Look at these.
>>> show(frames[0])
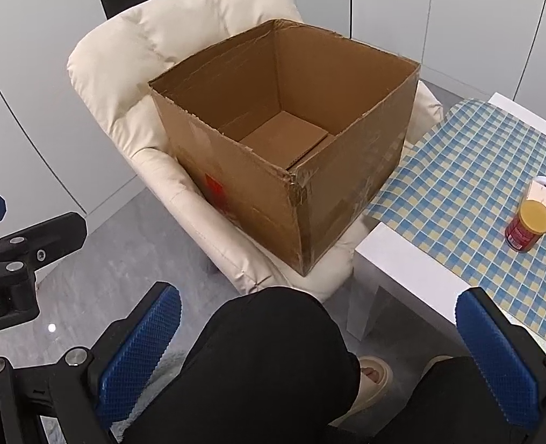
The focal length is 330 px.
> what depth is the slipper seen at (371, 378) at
675 millimetres
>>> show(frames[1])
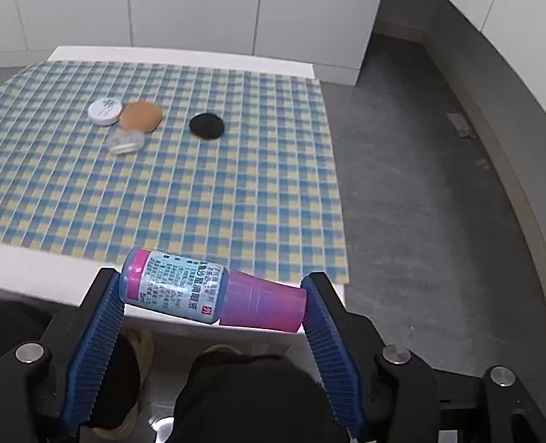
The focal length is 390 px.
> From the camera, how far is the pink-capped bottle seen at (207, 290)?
110 millimetres
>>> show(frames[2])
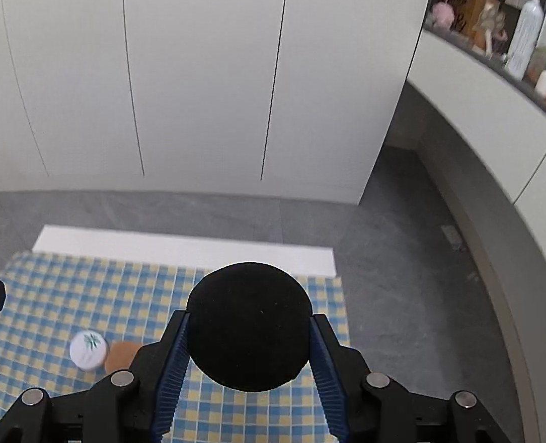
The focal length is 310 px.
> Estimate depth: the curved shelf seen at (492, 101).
534 millimetres
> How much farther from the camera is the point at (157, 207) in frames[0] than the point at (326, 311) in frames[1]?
1053 millimetres
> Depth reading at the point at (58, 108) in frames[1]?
560 millimetres
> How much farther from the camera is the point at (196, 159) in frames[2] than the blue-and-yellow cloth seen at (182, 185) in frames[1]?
614 millimetres
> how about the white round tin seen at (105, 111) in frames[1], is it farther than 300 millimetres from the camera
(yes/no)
Yes
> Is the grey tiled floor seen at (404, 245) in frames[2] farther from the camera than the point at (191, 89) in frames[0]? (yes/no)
Yes
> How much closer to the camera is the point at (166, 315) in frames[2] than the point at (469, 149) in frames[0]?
106 millimetres
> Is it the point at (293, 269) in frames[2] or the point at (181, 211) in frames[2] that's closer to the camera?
The point at (293, 269) in frames[2]
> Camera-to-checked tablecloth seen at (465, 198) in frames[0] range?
463 millimetres
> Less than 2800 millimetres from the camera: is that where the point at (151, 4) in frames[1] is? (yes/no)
Yes
